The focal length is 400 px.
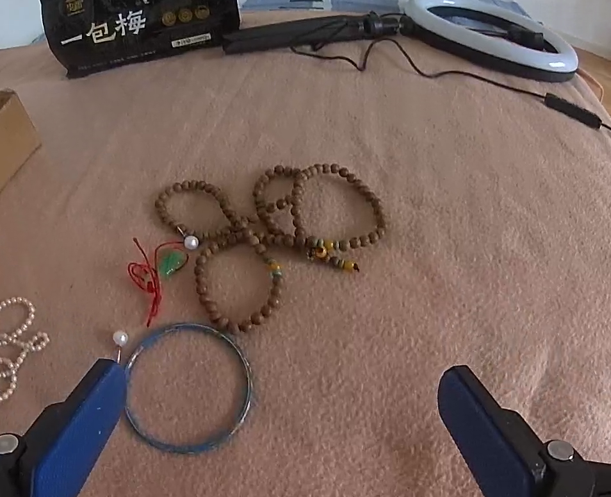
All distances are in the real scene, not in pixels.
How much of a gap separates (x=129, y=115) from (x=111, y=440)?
290 millimetres

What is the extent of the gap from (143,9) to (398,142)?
32.8 cm

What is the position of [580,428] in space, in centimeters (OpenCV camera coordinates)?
(15.1, 9.5, 15.8)

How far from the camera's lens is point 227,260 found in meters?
0.23

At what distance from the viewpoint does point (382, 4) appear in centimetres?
53.6

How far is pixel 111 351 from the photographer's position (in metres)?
0.19

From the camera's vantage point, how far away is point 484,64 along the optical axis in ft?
1.24

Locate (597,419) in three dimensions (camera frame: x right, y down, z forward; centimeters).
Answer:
(16.6, 9.4, 16.0)

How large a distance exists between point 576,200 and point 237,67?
0.34m

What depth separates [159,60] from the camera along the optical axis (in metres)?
0.41

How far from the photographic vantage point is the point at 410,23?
419 millimetres

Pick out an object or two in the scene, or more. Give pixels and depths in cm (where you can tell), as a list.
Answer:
- blue bangle [189,387]
- ring light [492,38]
- black snack bag [141,0]: 35.7 cm
- small pearl earring [119,337]: 19.2 cm

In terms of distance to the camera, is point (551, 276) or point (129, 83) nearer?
point (551, 276)

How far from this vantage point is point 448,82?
35.6 cm

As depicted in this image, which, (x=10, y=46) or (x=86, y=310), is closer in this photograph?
(x=86, y=310)

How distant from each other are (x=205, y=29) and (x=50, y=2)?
20.3cm

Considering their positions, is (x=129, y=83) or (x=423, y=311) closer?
(x=423, y=311)

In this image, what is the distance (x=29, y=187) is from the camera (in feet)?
0.91
